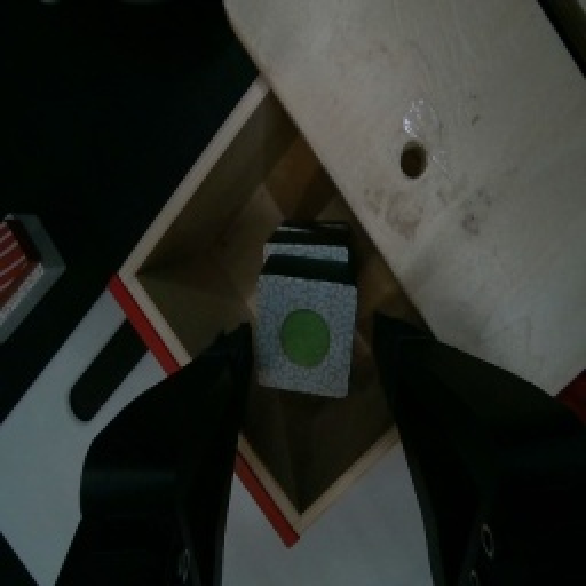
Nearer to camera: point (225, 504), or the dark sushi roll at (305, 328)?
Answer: point (225, 504)
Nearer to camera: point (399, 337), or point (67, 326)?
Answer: point (399, 337)
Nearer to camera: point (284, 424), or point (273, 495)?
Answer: point (273, 495)
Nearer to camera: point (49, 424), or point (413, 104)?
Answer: point (413, 104)
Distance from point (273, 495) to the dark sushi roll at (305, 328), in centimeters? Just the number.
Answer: 6.2
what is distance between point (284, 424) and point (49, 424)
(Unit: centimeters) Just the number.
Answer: 20.3
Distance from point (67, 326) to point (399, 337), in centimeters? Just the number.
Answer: 25.0
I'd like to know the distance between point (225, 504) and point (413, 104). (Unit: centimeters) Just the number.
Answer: 11.4
